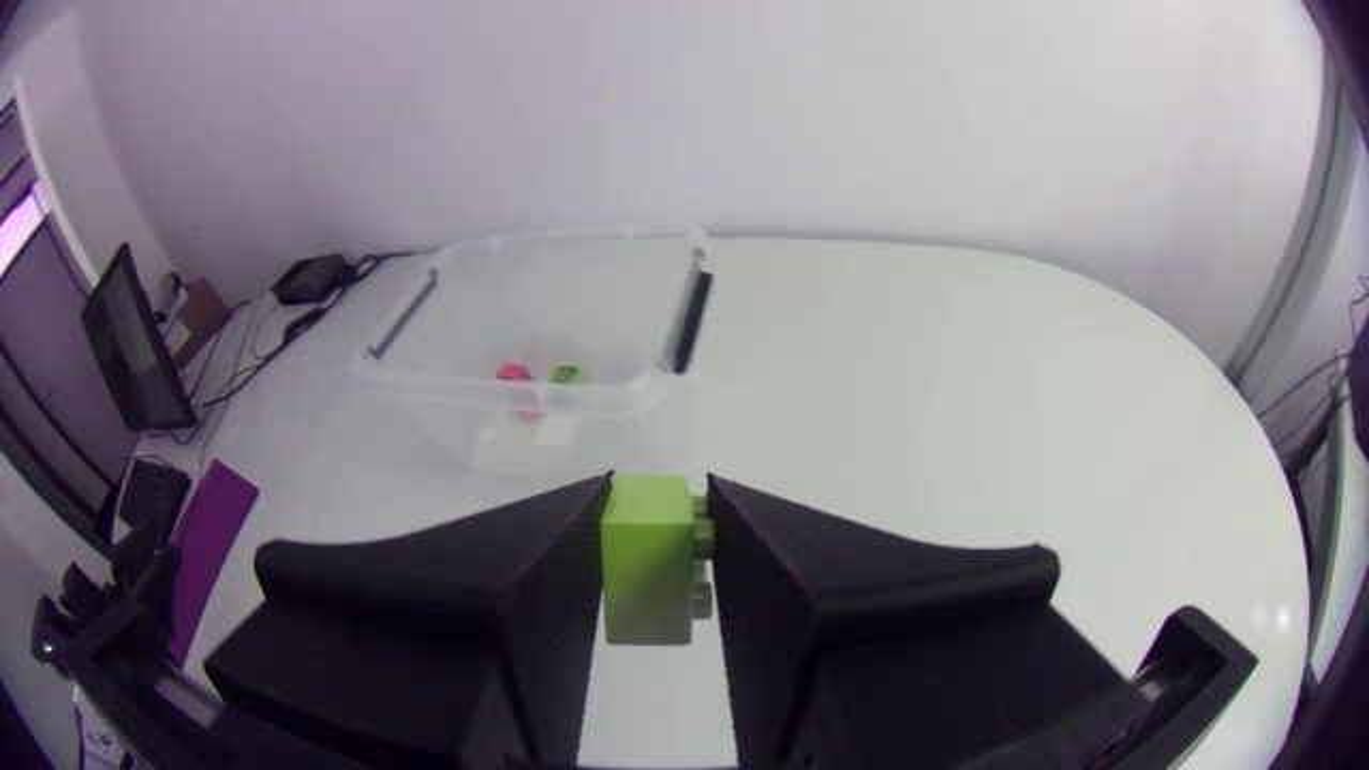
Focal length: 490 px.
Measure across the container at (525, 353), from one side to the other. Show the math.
Actual span ≈ 22.7 cm
Edge pixels: (525, 237), (541, 476)
Span in pixels = √((541 − 525)² + (476 − 237)²) = 240 px
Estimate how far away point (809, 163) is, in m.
0.574
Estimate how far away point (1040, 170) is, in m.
0.455
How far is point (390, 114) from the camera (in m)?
0.652
